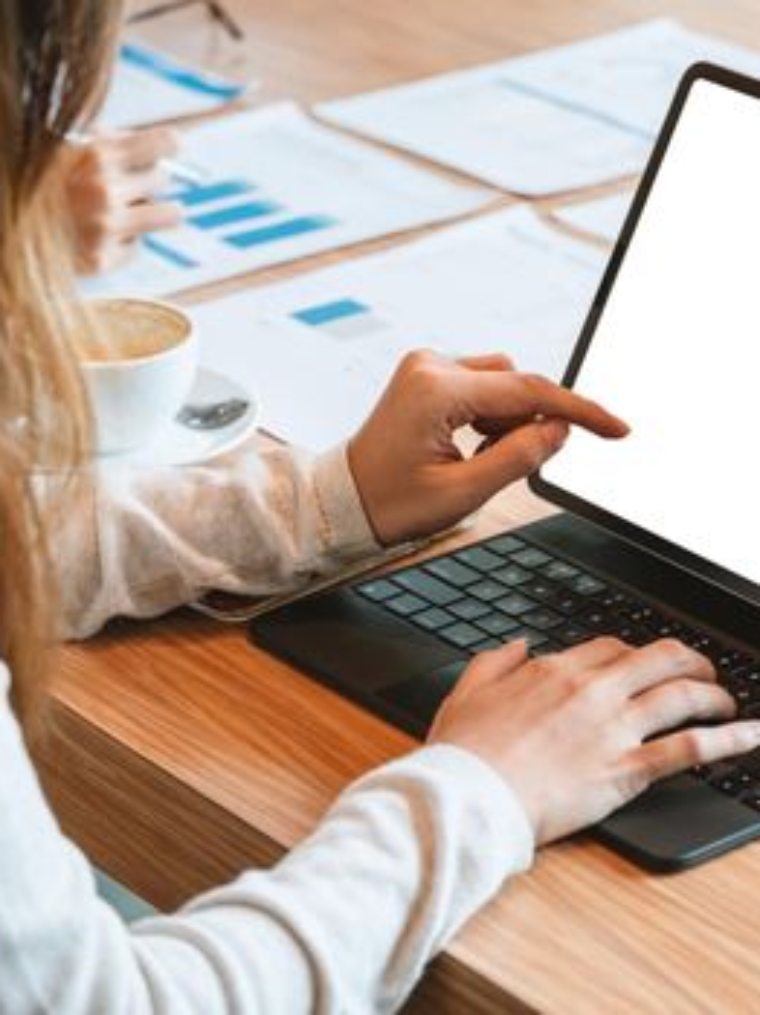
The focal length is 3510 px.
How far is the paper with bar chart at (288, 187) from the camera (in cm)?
211.0
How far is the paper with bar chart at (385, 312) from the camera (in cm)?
193.6
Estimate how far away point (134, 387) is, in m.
1.700
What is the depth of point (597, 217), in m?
2.102
